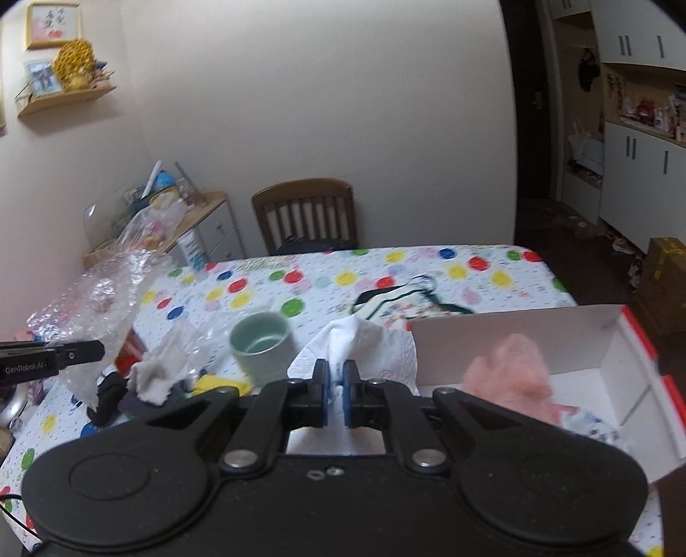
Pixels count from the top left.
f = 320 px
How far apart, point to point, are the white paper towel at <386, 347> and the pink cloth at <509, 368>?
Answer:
Approximately 20 centimetres
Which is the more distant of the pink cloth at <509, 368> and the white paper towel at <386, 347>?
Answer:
The pink cloth
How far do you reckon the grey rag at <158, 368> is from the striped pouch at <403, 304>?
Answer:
Approximately 39 centimetres
